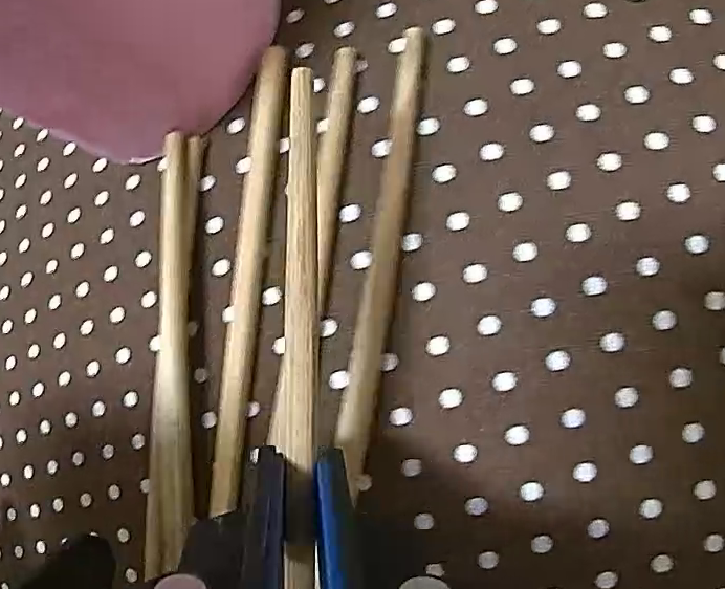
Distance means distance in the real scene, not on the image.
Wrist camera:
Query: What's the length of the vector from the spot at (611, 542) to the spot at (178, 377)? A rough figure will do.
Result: They're about 103 mm apart.
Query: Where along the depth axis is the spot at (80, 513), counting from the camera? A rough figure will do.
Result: Close to 160 mm.
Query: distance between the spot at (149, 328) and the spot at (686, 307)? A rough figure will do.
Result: I get 126 mm.
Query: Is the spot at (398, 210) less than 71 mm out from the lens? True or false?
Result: False.
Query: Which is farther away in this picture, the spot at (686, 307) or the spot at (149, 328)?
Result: The spot at (149, 328) is further away.
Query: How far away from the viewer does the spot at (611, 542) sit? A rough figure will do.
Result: It's roughly 115 mm from the lens.
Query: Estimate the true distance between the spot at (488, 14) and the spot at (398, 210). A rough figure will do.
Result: I'd say 52 mm.
